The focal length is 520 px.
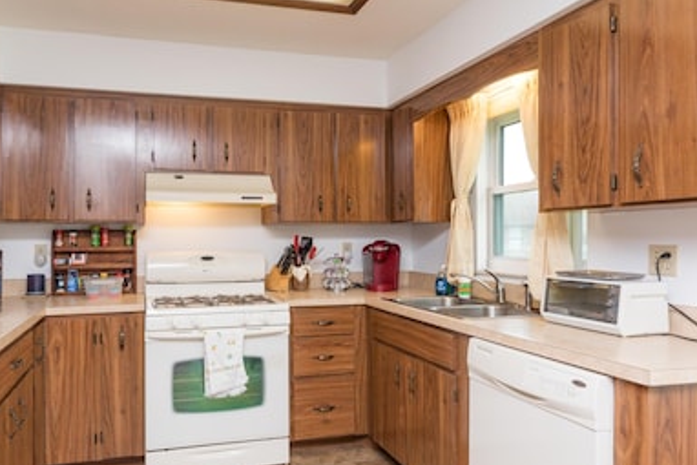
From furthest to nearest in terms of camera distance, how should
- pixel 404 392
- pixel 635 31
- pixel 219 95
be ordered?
pixel 219 95, pixel 404 392, pixel 635 31

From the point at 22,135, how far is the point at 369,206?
2.23 m

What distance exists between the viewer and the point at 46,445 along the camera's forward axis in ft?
8.20

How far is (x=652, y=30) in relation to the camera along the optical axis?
1.87m

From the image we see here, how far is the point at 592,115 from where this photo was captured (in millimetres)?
2100

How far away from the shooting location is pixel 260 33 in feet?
10.1

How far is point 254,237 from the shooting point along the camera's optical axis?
11.7 ft

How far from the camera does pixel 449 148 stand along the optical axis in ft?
11.6

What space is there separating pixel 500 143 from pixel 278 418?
7.04 feet

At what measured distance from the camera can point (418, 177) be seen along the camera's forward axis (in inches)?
137

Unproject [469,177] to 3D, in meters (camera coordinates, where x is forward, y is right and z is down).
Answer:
(3.34, 0.72, -0.34)

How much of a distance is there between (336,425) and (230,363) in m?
0.82

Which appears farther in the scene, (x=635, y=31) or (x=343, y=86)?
(x=343, y=86)

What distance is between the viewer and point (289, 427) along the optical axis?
9.61 feet

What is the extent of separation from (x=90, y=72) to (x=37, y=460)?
2.19 meters

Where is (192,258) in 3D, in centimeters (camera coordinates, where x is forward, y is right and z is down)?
(316, -100, 16)

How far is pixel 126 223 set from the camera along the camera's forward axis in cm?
311

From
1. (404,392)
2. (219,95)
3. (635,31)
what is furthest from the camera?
(219,95)

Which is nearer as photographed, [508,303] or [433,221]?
[508,303]

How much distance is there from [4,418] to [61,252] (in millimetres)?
1518

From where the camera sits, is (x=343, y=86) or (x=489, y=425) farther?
(x=343, y=86)

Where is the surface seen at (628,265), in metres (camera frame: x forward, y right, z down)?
(2.31, 1.12, 0.14)

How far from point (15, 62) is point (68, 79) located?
30 cm
